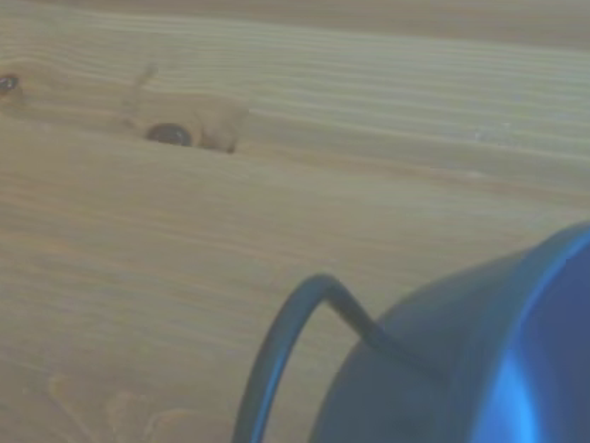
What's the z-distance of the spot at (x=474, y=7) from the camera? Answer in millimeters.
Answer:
Around 318 mm.
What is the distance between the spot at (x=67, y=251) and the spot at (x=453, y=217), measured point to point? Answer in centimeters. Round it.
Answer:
13 cm
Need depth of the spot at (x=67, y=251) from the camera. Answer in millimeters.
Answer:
308 mm.
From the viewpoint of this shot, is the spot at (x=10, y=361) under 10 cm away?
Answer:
No.
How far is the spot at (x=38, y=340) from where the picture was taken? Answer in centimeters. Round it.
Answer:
It's about 29 cm away.
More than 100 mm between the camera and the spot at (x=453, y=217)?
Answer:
Yes.
